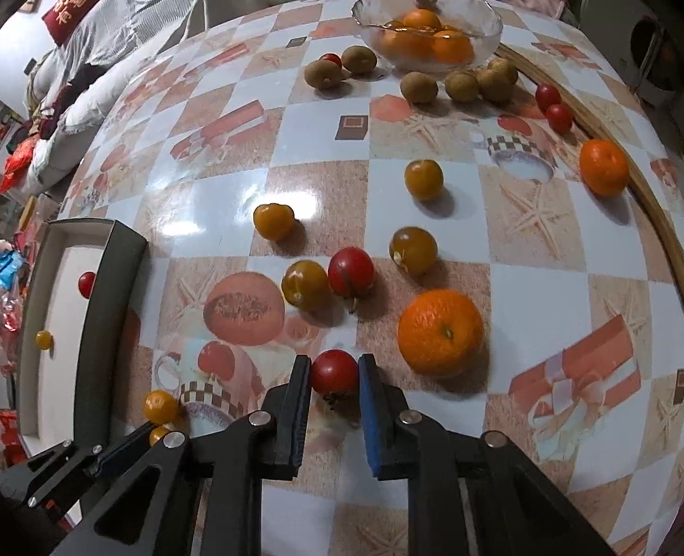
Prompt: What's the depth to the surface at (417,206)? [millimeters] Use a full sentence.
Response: The distance between the lens and the surface at (417,206) is 147 millimeters.

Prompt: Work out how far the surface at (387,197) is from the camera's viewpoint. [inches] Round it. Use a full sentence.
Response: In this image, the depth of the surface at (387,197) is roughly 6 inches.

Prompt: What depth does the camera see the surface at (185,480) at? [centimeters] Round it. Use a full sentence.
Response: The surface at (185,480) appears at a camera distance of 5 centimeters.

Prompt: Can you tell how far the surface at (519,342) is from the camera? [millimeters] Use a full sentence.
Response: Measured from the camera, the surface at (519,342) is 117 millimeters away.

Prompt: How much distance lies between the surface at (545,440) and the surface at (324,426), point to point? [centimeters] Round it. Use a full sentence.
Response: Measured in 3D, the distance from the surface at (545,440) to the surface at (324,426) is 12 centimeters.

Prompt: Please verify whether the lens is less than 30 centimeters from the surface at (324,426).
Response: Yes.

